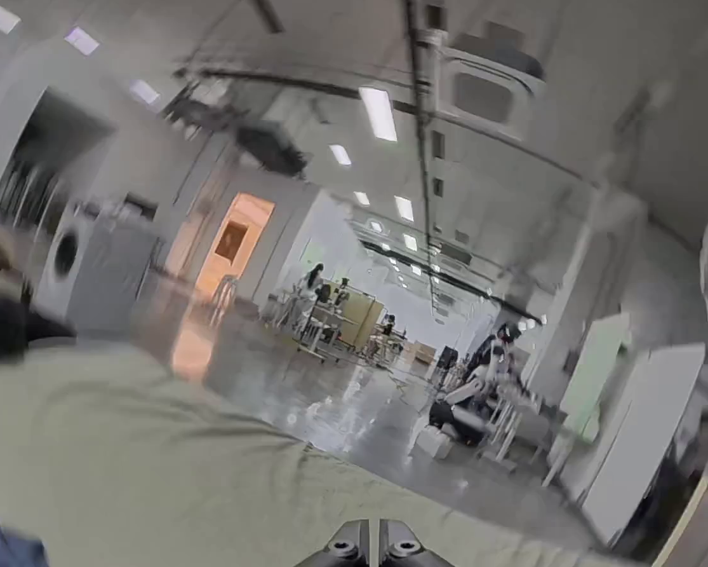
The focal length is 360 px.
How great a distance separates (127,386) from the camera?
755 millimetres

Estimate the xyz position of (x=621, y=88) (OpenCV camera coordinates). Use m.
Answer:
(2.464, -2.066, 2.600)

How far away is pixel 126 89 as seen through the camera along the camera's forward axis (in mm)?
5039

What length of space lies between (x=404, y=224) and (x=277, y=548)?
24.147 ft

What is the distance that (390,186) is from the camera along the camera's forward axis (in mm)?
7402

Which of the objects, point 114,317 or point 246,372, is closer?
point 114,317

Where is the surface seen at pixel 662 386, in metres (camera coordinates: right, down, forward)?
(2.536, 0.694, 2.163)

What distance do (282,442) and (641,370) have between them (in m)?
3.475

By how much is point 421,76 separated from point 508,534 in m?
4.535

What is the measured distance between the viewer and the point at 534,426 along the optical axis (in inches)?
179.76

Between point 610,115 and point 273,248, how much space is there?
6.077 m

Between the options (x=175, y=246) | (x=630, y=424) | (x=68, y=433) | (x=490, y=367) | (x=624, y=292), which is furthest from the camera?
(x=175, y=246)

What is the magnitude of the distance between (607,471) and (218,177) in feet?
26.384

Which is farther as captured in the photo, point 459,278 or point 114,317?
point 459,278

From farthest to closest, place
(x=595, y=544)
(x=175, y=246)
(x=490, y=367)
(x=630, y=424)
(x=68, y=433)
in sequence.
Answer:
(x=175, y=246)
(x=490, y=367)
(x=630, y=424)
(x=595, y=544)
(x=68, y=433)

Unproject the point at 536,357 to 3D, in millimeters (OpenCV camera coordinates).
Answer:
(2979, 1102, 5306)

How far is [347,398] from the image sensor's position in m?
3.803

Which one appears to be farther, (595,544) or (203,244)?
(203,244)

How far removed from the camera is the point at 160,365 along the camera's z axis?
1.001 meters

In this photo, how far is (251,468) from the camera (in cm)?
66.2

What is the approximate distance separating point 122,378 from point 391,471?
6.421ft

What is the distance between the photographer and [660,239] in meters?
5.304

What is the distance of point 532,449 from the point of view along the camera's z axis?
14.591 ft
